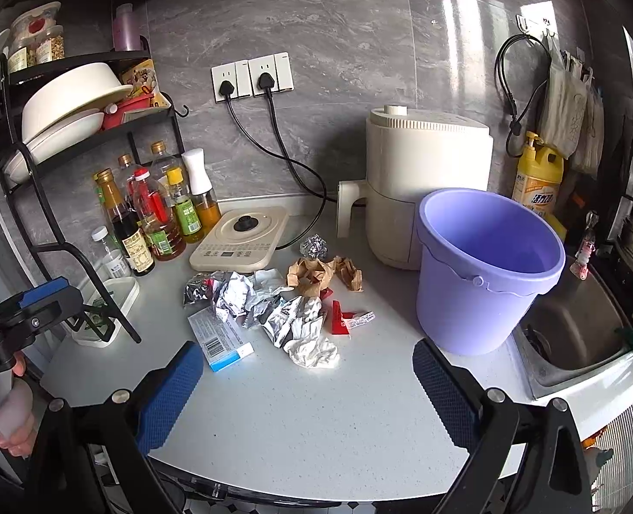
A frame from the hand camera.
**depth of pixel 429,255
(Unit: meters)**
The depth is 0.265 m.

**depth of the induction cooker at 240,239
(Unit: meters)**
The depth is 0.527 m.

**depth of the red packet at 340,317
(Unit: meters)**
The depth is 0.343 m.

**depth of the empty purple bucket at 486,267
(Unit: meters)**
The depth is 0.199 m.

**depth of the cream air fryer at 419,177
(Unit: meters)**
The depth is 0.338 m.

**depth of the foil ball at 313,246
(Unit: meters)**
The depth is 0.469 m.

